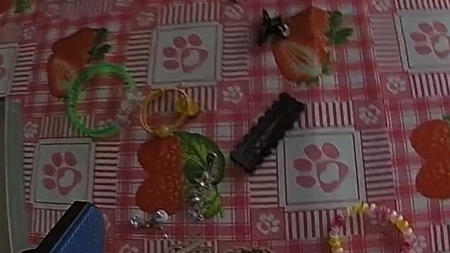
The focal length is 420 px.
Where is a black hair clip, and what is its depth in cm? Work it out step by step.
Pixel: (283, 114)
Endpoints: (239, 166), (296, 99)
Span in pixels = sqrt((296 - 239)**2 + (166 - 99)**2) = 88 px
Physical span ~ 8.1 cm
Depth = focal length * physical span / span in pixels = 420 * 8.1 / 88 = 38.7 cm
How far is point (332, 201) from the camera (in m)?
0.36
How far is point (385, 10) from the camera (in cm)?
43.5
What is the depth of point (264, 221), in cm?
35.6
